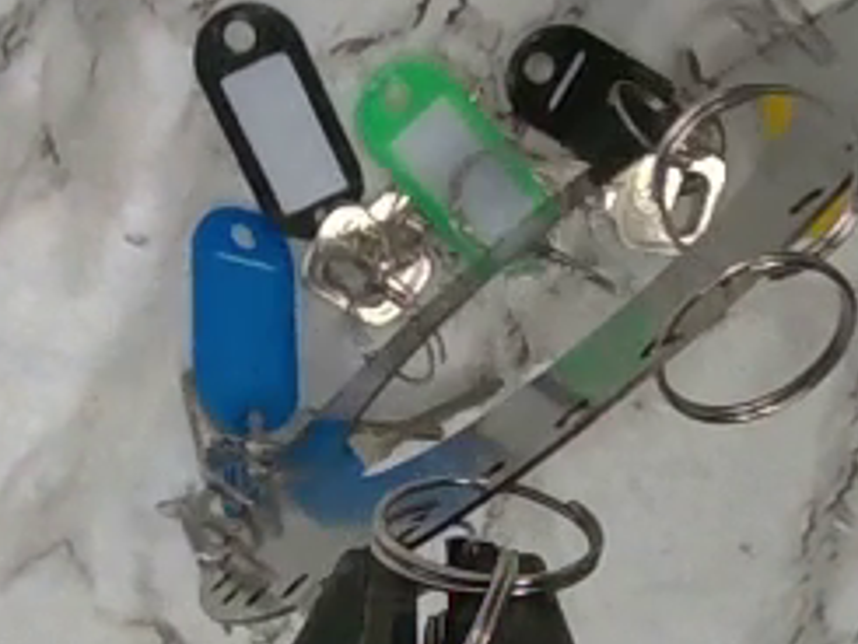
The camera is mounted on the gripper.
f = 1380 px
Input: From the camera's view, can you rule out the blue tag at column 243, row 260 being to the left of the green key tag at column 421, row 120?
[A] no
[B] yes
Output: [A]
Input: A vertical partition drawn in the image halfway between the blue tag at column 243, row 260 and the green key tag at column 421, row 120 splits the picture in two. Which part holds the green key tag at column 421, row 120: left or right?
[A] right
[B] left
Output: [A]
